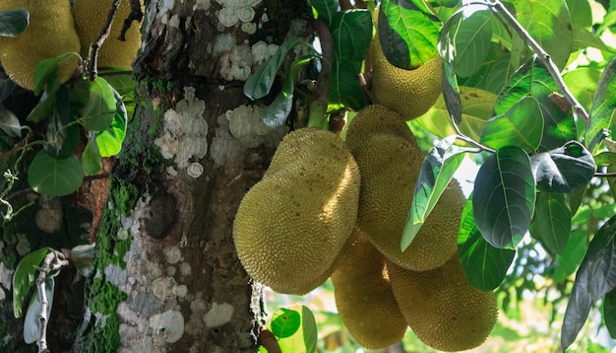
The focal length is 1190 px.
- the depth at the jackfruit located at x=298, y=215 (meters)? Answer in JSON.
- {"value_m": 1.920}
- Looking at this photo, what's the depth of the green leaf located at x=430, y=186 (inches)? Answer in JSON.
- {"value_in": 68.6}
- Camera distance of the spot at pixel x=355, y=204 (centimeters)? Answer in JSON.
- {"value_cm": 204.4}
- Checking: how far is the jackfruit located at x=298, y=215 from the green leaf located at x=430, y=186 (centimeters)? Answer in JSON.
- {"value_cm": 26.7}
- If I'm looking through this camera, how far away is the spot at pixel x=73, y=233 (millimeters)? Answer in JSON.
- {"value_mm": 2681}
